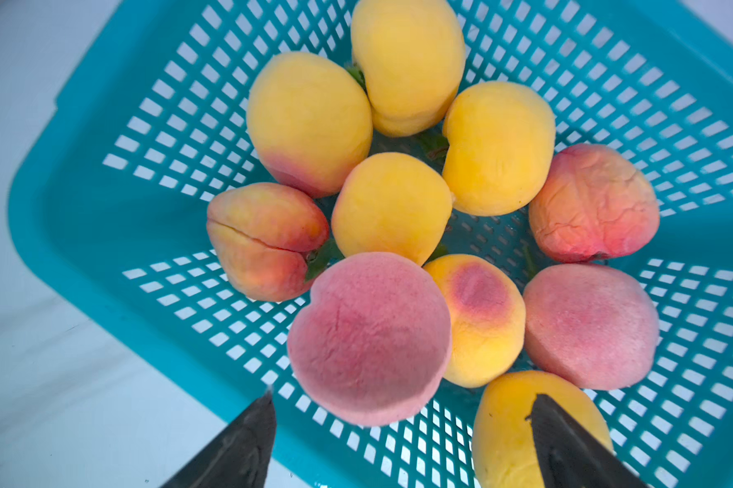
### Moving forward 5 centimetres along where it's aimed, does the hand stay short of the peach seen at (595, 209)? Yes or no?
yes

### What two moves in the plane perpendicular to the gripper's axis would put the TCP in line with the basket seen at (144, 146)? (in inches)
left 5 inches / up 3 inches

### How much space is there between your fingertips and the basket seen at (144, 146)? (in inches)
~7 inches

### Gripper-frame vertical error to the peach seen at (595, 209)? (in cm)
up 3 centimetres

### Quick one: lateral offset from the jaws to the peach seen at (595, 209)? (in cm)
right 11 centimetres

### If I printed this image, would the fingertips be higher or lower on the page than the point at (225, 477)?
higher

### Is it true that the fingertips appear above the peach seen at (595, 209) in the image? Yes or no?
no

